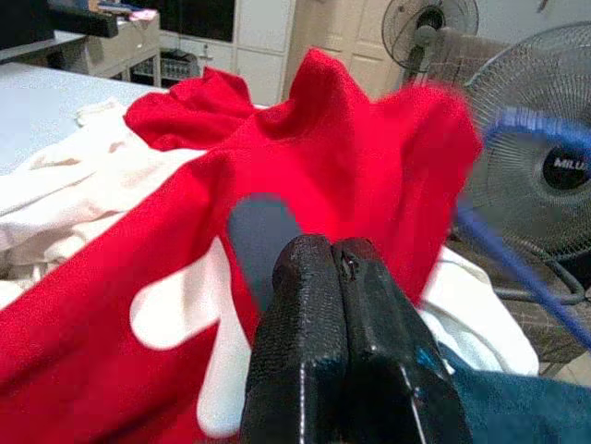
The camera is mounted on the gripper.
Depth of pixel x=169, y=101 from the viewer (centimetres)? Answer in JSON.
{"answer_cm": 47.8}

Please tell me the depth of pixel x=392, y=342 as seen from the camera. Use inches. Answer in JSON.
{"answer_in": 2.3}

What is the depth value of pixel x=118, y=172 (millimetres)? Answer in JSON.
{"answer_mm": 274}

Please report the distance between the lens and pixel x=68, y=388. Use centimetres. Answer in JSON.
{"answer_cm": 12.2}

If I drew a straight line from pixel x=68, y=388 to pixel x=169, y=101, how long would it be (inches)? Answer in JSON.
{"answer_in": 16.7}

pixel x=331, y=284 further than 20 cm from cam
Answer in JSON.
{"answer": false}

